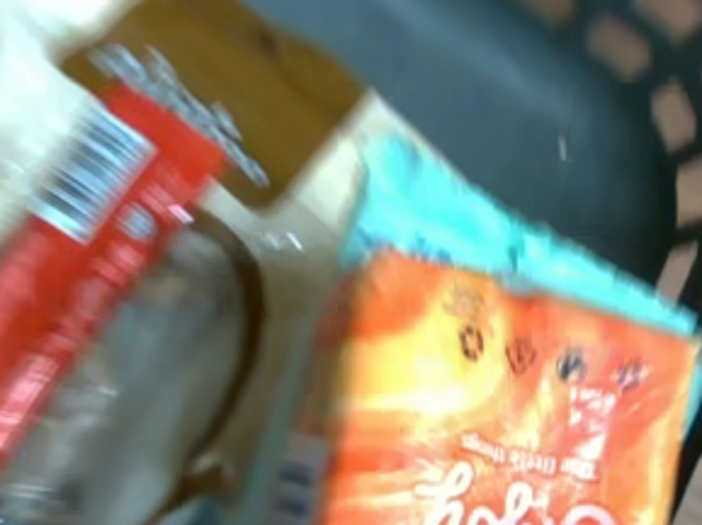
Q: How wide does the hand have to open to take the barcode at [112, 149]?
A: 1.6 cm
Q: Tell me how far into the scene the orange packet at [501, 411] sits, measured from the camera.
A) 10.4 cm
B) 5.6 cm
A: A) 10.4 cm
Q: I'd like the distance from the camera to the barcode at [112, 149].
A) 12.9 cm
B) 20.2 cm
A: B) 20.2 cm
